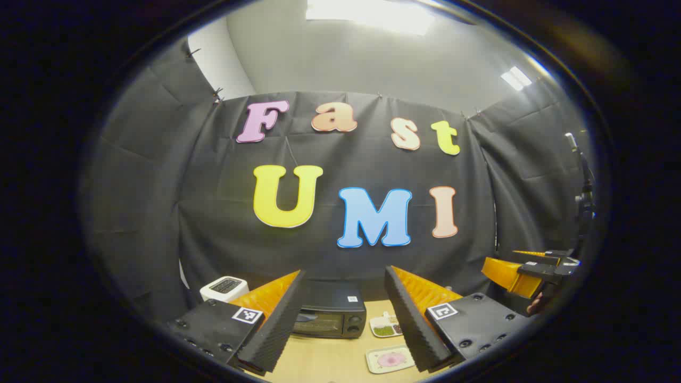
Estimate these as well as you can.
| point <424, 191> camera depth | 83.8cm |
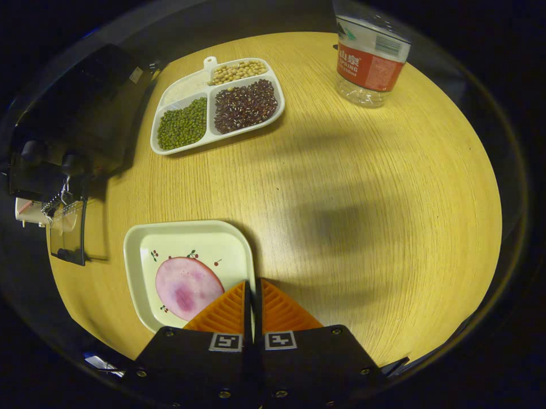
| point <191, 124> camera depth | 15.9cm |
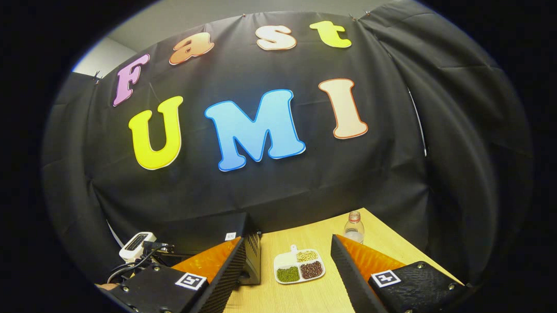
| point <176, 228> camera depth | 47.6cm |
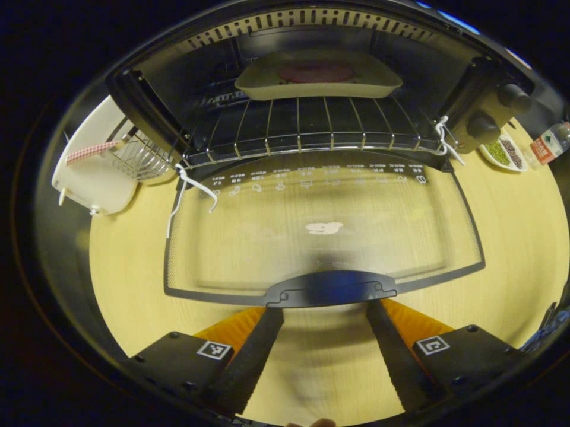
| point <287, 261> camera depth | 16.0cm |
